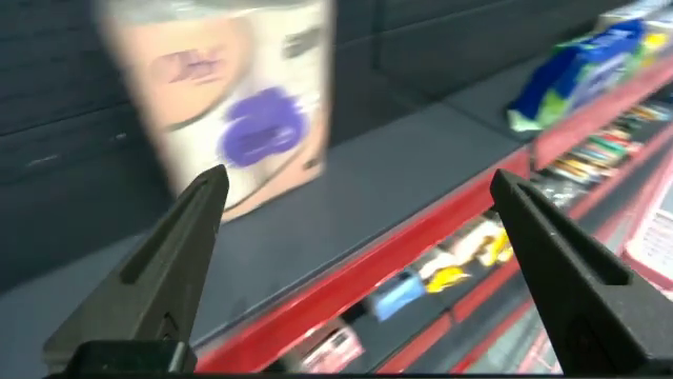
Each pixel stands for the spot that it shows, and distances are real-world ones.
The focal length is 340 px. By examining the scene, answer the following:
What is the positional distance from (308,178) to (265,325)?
0.16 m

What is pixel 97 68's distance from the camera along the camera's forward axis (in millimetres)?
399

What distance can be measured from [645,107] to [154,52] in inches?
64.03

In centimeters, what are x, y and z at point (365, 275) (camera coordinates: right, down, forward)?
(2.7, 7.7, 33.6)

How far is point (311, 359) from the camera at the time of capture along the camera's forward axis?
0.62 meters

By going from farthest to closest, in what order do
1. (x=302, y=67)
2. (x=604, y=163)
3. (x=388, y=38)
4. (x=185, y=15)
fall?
(x=604, y=163)
(x=388, y=38)
(x=302, y=67)
(x=185, y=15)

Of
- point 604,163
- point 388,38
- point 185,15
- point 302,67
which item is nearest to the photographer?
point 185,15

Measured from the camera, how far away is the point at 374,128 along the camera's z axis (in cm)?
46.9

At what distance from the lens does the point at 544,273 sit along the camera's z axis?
3.78 inches

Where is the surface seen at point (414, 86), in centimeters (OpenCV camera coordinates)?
(12.5, -17.5, 55.5)

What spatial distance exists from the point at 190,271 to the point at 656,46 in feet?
2.63

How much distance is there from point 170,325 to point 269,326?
22.3cm

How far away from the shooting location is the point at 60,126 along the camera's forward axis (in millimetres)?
408

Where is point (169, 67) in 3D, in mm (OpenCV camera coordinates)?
(-117, -89, 240)

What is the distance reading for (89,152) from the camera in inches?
17.22

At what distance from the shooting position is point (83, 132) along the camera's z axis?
423 mm

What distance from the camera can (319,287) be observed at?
1.010 ft

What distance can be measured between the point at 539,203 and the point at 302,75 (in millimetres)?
239

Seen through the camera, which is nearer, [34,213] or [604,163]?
[34,213]

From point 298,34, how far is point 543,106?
0.34 m

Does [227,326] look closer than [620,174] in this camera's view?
Yes

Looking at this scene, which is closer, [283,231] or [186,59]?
[186,59]

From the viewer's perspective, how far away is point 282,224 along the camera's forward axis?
1.158 feet
